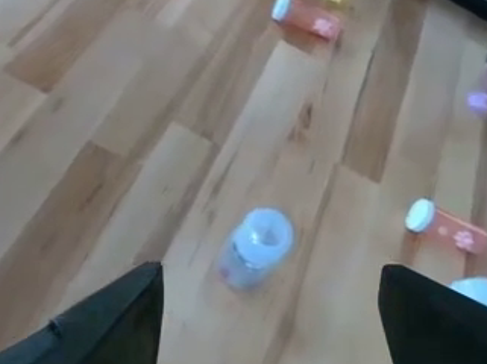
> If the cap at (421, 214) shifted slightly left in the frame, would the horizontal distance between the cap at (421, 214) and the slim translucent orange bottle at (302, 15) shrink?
Yes
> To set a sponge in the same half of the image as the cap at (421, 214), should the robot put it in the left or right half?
Right
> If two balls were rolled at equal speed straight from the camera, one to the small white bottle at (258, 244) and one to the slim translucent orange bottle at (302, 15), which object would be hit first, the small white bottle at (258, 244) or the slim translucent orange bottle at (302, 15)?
The small white bottle
